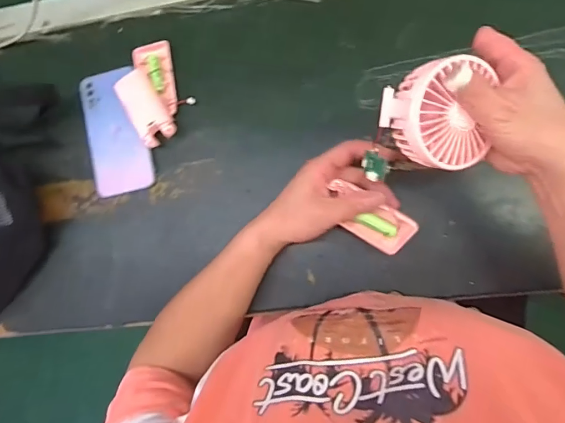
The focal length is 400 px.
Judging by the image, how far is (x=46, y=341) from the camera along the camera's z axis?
1438 mm

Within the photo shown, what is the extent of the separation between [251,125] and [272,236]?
159 mm

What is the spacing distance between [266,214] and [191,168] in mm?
137

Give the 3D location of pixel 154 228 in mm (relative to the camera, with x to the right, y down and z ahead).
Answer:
(-161, 21, 493)

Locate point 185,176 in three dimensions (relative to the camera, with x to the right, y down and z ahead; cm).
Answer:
(-12.2, -4.3, 49.2)

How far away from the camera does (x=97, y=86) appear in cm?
49.3

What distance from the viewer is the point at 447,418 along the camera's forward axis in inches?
10.06

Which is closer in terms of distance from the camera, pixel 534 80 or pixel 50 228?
pixel 534 80

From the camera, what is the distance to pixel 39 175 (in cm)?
48.0

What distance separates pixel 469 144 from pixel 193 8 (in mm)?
376

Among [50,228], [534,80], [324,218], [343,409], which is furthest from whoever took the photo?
[50,228]

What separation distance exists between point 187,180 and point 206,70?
0.142 meters

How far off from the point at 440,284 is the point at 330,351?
20.6cm

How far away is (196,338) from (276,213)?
6.12 inches

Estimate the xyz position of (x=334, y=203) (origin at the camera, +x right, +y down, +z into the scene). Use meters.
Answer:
(0.051, -0.008, 0.403)

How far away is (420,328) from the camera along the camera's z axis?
31.9 centimetres

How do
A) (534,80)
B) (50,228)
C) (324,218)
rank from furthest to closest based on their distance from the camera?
1. (50,228)
2. (324,218)
3. (534,80)

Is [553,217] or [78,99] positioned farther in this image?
[78,99]

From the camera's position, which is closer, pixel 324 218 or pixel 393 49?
pixel 324 218

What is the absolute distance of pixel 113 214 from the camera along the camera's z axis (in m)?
0.494

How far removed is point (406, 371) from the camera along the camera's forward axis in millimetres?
292

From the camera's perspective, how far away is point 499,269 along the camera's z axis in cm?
45.5

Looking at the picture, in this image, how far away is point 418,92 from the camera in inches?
12.66
